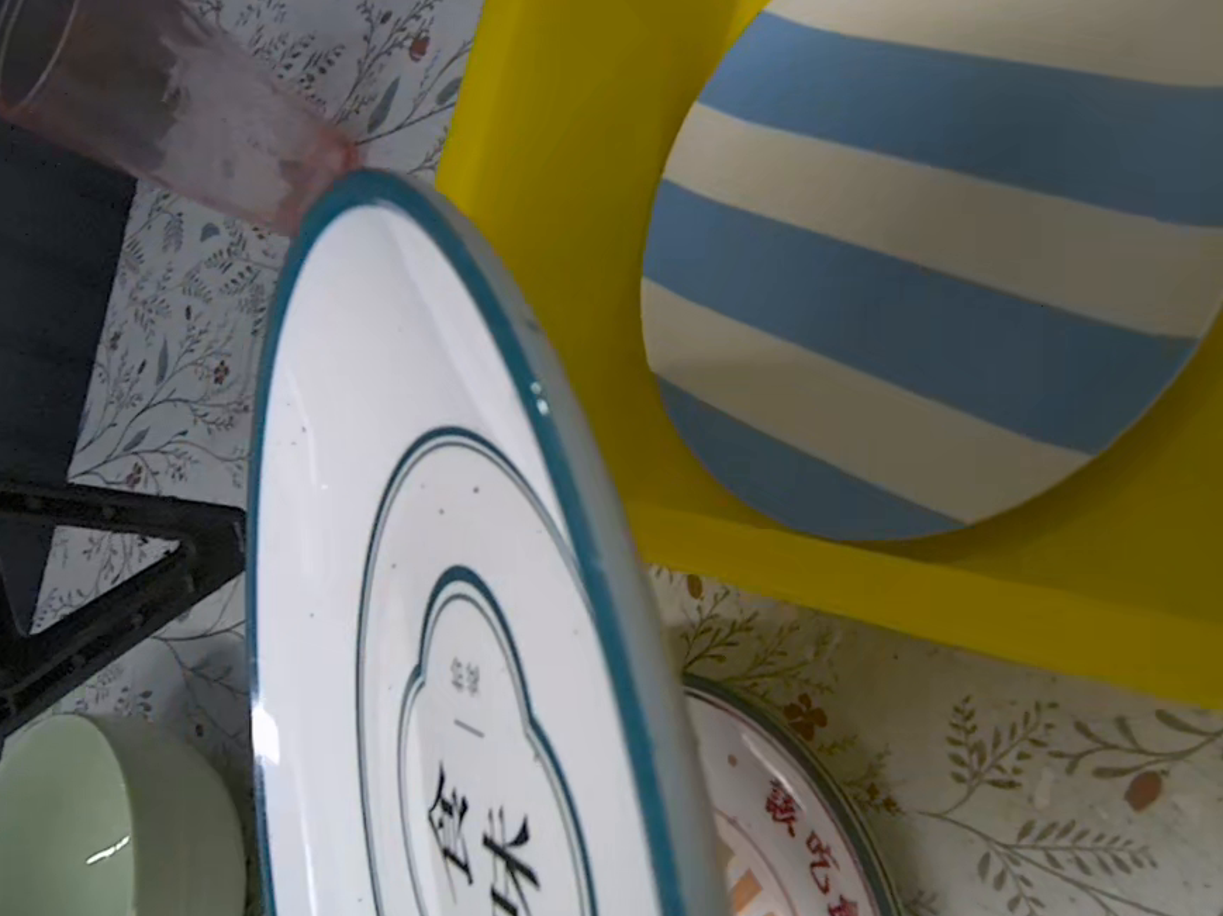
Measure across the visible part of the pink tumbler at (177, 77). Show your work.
Actual size ~ 7.4 cm
Opposite edges: (112, 165), (215, 28)
Apparent size = sqrt((215 - 112)**2 + (165 - 28)**2) = 171 px
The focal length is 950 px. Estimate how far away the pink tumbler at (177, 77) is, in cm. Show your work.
Depth = focal length * actual size / apparent size = 950 * 7.4 / 171 = 41.1 cm
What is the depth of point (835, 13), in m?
0.326
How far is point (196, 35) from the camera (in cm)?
42.2
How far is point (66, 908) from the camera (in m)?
0.449
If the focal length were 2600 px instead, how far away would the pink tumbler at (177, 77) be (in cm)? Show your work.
Depth = focal length * actual size / apparent size = 2600 * 7.4 / 171 = 112.5 cm
